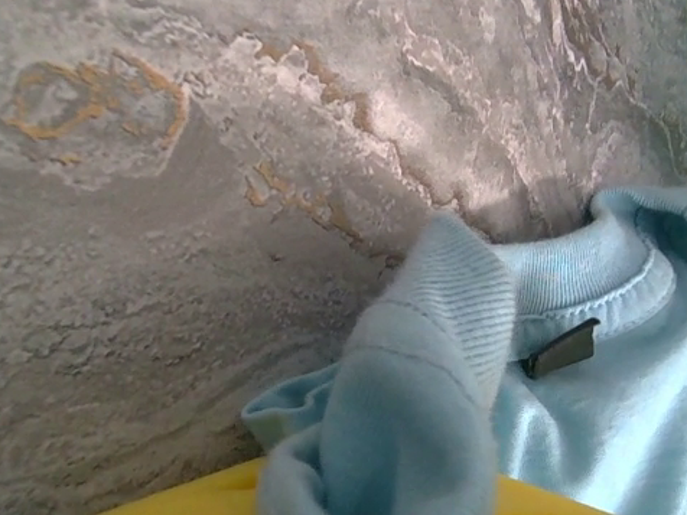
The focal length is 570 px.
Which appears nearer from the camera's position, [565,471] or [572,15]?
[565,471]

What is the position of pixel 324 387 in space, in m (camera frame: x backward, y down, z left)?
(-0.089, 0.021, 0.003)

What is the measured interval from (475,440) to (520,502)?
0.66 inches

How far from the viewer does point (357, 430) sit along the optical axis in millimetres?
66

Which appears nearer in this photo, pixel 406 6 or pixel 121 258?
pixel 121 258

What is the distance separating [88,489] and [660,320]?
12.5 cm

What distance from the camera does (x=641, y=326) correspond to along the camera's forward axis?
0.432ft

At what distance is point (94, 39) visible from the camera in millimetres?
71

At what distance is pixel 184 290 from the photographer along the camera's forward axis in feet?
0.27

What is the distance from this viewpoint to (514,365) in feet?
0.39

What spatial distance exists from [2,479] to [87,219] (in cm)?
3.3

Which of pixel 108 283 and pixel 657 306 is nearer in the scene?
pixel 108 283

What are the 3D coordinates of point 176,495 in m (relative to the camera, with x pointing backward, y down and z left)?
(-0.074, 0.032, 0.022)

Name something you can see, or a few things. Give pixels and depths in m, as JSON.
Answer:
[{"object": "small dark tag", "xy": [559, 348], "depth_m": 0.119}]

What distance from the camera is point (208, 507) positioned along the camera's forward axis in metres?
0.07

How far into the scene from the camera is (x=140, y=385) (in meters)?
0.08

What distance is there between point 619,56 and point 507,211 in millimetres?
71

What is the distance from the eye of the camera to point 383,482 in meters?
0.06
